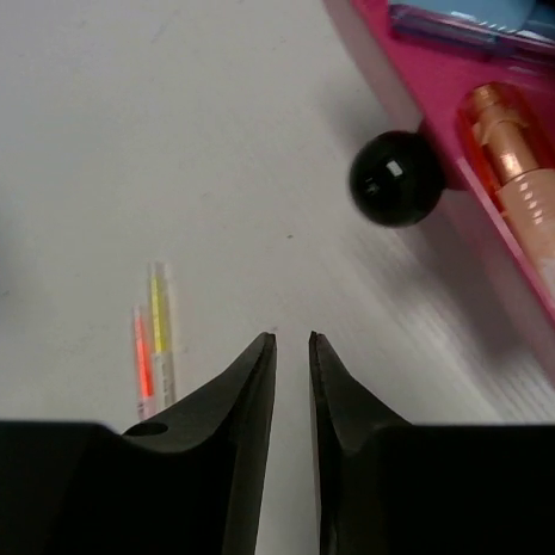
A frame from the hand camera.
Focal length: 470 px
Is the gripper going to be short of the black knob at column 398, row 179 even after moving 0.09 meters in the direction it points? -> No.
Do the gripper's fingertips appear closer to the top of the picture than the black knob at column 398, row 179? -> No.
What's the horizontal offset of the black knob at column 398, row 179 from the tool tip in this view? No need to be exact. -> 3 centimeters to the right.
